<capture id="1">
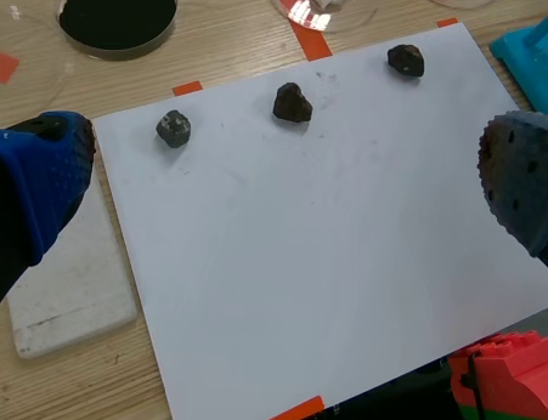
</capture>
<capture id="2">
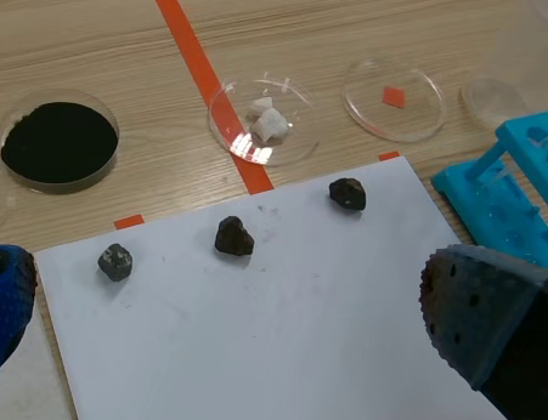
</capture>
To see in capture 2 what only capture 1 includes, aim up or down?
down

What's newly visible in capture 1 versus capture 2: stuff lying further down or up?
down

